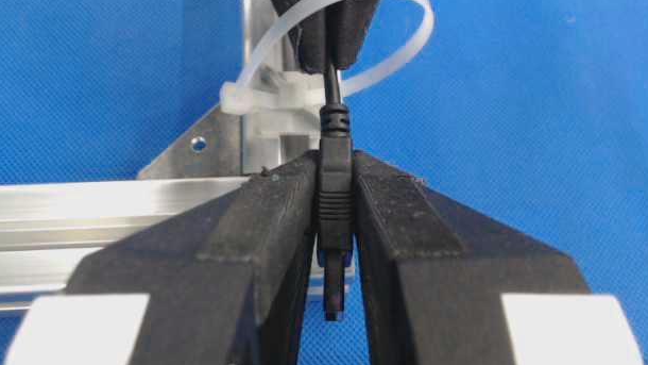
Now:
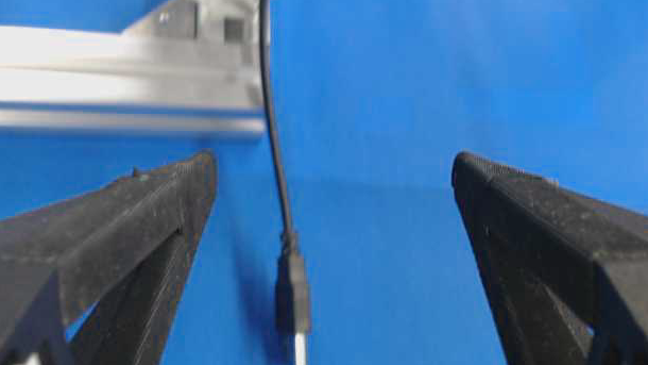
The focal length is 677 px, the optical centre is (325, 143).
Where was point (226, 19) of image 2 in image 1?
[284, 135]
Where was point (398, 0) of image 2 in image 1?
[528, 61]
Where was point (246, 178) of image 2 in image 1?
[329, 360]
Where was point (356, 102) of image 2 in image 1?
hidden
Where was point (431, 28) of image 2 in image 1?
[579, 98]
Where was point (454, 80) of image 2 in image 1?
[619, 175]
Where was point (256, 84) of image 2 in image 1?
hidden
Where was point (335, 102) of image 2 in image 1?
hidden
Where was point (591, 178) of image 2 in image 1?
out of view
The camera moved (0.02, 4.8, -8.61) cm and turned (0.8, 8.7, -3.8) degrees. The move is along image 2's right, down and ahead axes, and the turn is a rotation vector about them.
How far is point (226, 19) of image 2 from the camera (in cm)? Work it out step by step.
In image 1: (284, 135)
Lens distortion: small
Corrected for the turn = (284, 135) rotated by (-0.8, -8.7, 3.8) degrees = (179, 138)
Parallax in y = 138 - 19 = 119 px
Pixels from centre = 138 - 143 = -5 px
Depth = (focal length * move down - pixels from centre * move ahead) / parallax = (677 * 4.8 - (-5) * (-8.61)) / 119 = (3249.6 - 43.05) / 119 = 3206.55 / 119 = 26.9 cm
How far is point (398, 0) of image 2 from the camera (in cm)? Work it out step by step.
In image 1: (528, 61)
Lens distortion: small
Corrected for the turn = (528, 61) rotated by (-0.8, -8.7, 3.8) degrees = (424, 83)
Parallax in y = 83 - 0 = 83 px
Pixels from centre = 83 - 143 = -60 px
Depth = (focal length * move down - pixels from centre * move ahead) / parallax = (677 * 4.8 - (-60) * (-8.61)) / 83 = (3249.6 - 516.6) / 83 = 2733 / 83 = 32.9 cm
